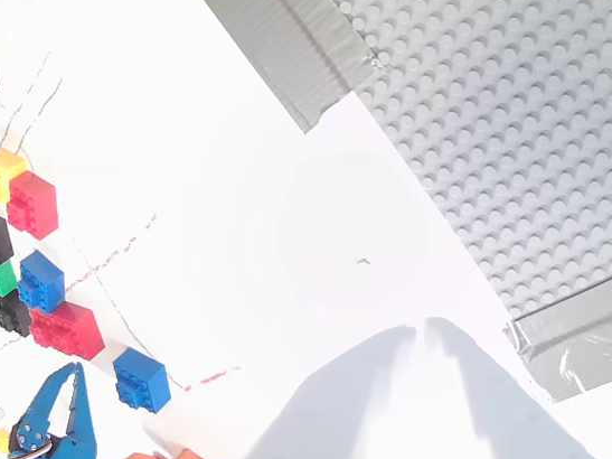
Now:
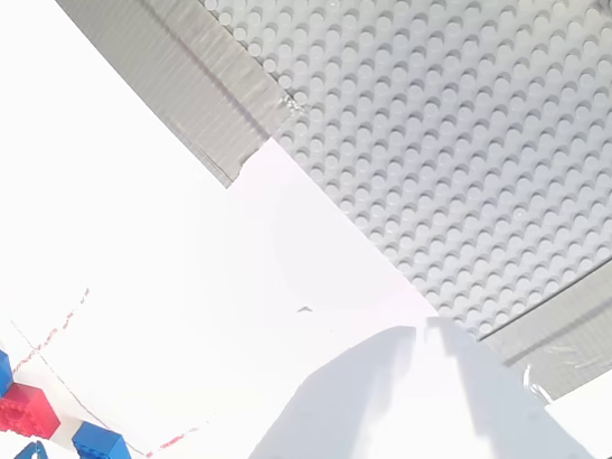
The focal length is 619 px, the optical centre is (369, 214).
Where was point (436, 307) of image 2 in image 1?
[488, 277]
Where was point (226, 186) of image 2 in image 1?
[305, 131]
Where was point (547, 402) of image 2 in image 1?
[579, 391]
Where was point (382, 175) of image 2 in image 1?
[452, 140]
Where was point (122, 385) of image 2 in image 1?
[174, 315]
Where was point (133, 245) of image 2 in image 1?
[207, 178]
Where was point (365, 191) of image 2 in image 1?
[435, 154]
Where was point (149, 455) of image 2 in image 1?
[187, 388]
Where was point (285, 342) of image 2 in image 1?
[340, 291]
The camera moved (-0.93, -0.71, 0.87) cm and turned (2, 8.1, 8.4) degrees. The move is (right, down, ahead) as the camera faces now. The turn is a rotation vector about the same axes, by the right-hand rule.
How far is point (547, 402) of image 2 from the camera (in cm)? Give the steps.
In image 1: (579, 391)
Lens distortion: too large to triangulate
Depth ≈ 24.8 cm
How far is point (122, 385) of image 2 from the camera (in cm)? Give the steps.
In image 1: (174, 315)
Lens distortion: too large to triangulate
Depth ≈ 30.6 cm
